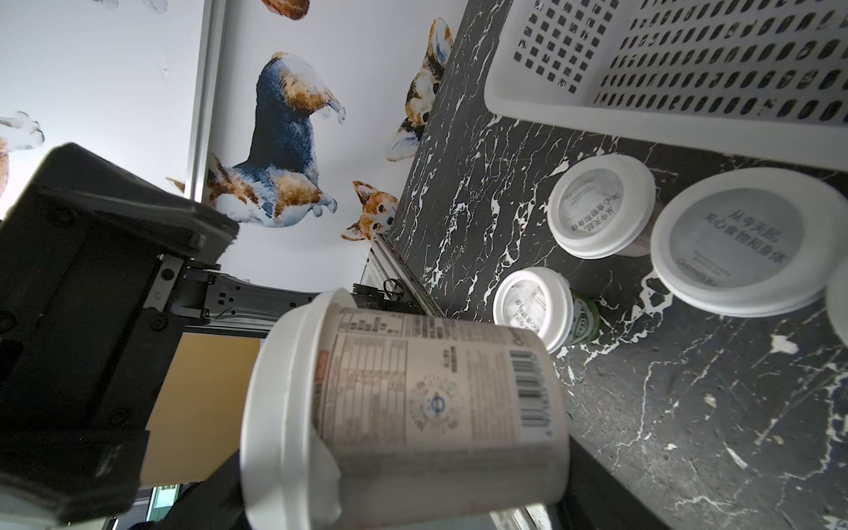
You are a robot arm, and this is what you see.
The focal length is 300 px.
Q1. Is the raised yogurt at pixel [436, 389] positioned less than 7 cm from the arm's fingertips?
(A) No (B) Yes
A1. (B) Yes

